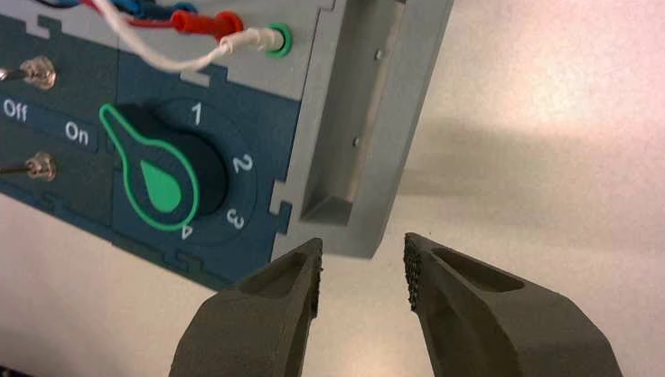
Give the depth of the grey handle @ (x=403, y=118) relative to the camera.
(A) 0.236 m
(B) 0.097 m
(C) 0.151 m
(C) 0.151 m
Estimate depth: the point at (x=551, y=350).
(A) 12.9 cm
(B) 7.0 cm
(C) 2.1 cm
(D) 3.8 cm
(B) 7.0 cm
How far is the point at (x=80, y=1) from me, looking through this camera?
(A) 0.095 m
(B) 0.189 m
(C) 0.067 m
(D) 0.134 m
(B) 0.189 m
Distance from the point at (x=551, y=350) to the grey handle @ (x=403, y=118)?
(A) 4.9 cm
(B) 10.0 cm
(B) 10.0 cm
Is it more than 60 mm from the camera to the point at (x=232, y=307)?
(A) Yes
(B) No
(A) Yes
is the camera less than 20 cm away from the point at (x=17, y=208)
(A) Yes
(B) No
(B) No
